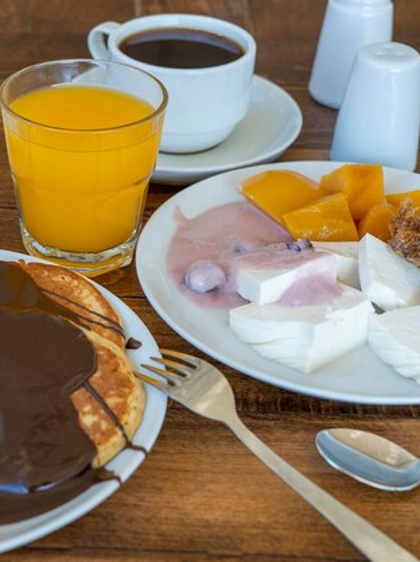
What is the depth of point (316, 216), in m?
0.645
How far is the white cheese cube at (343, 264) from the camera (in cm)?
61.2
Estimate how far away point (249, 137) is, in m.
0.745
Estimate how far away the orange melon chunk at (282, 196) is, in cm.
67.2
